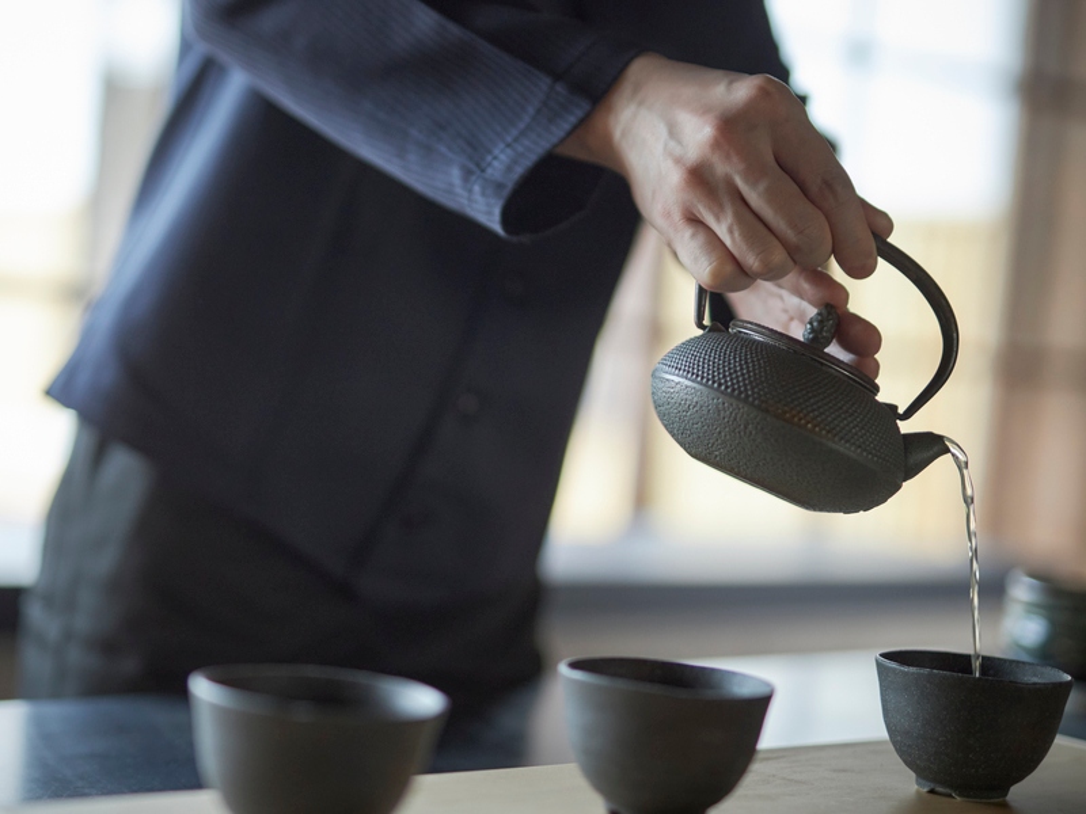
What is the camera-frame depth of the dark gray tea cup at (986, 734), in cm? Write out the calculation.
Edge pixels: (879, 684), (1073, 684)
Real span parallel to the image plane ≈ 9.2 cm
Span in pixels = 1073 - 879 = 194 px
Focal length ≈ 2300 px
Depth = focal length · real span / span in pixels = 2300 · 9.2 / 194 = 109.1 cm
